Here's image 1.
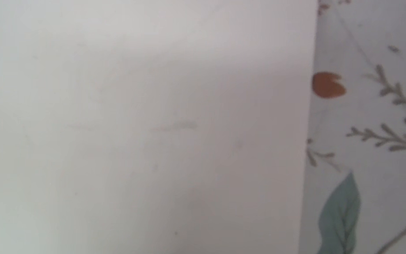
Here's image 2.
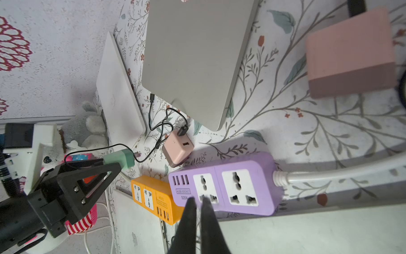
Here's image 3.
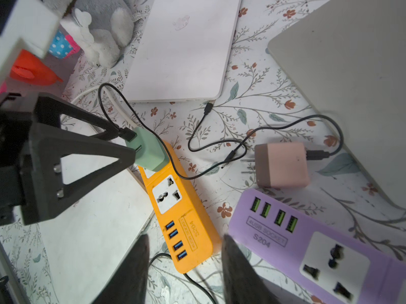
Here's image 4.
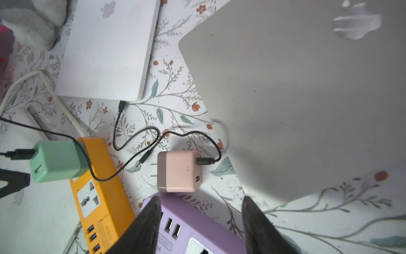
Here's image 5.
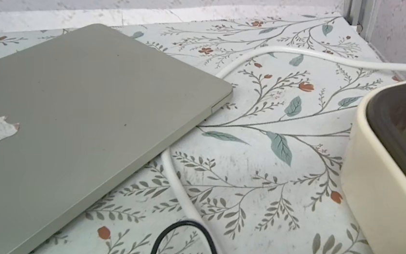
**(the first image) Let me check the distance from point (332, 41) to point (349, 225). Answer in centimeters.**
roughly 5.2 centimeters

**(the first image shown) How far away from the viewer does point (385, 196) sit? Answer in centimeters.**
roughly 9.4 centimeters

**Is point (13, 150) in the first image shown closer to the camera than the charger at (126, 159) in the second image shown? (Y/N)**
Y

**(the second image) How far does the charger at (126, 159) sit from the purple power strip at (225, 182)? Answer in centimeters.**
roughly 19.4 centimeters

